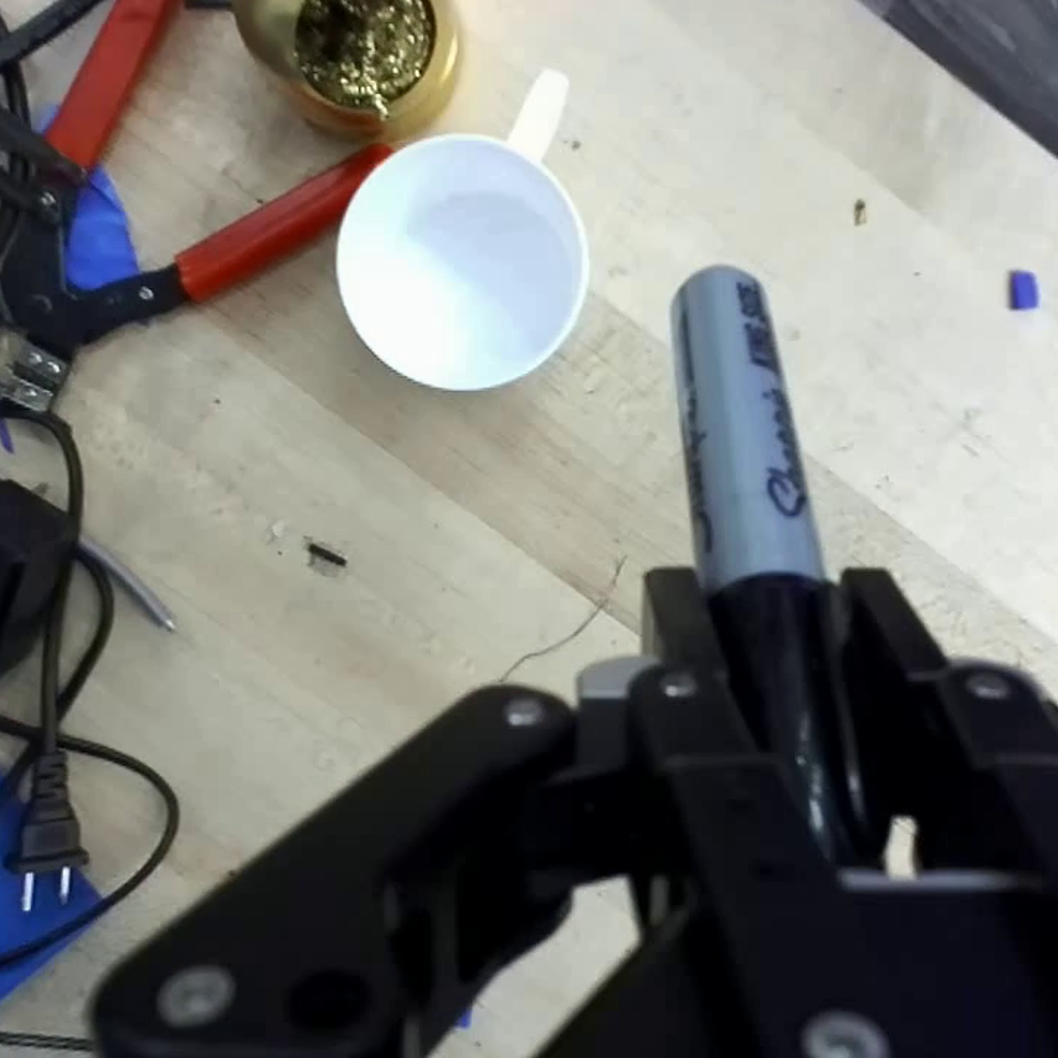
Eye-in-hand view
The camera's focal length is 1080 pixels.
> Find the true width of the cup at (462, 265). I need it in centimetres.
7.3 cm.
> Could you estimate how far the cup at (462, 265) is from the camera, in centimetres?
32.5 cm.
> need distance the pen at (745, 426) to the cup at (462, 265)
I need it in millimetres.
167 mm.
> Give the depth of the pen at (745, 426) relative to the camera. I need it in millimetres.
184 mm.
